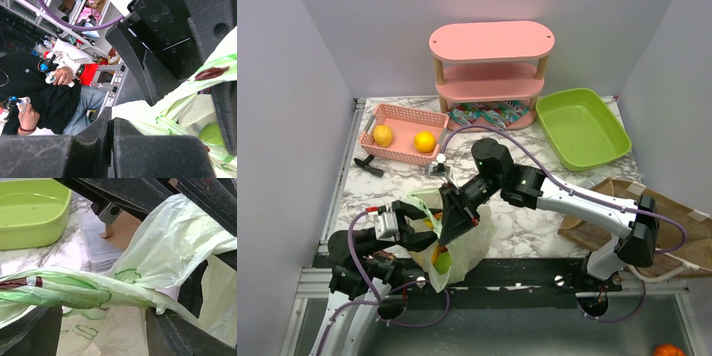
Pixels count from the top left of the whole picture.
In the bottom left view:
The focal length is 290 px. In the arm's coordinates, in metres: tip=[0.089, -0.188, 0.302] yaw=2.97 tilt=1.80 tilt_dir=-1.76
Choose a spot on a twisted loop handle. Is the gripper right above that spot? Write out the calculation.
Twisted loop handle: at (64, 288)
Where the gripper would land: (105, 304)
Error right in the image ≈ -0.013 m
Error up in the image ≈ -0.017 m, ignoring height (the point only appears above the landing spot because of the viewpoint)
Image right, in the arm's axes = (cos(yaw), sin(yaw)) = (cos(2.97), sin(2.97)) = (-0.985, 0.171)
Image up, in the arm's axes = (-sin(yaw), cos(yaw)) = (-0.171, -0.985)
Move = error right × image right + error up × image up = -0.013 × (-0.985, 0.171) + (-0.017) × (-0.171, -0.985) = (0.016, 0.015) m
Target = tip + move = (0.089, -0.188) + (0.016, 0.015) = (0.105, -0.173) m
Length of the move = √(0.016² + 0.015²) = 0.022 m
Lined up (within 0.02 m)? 0.022 ≥ 0.02, so no
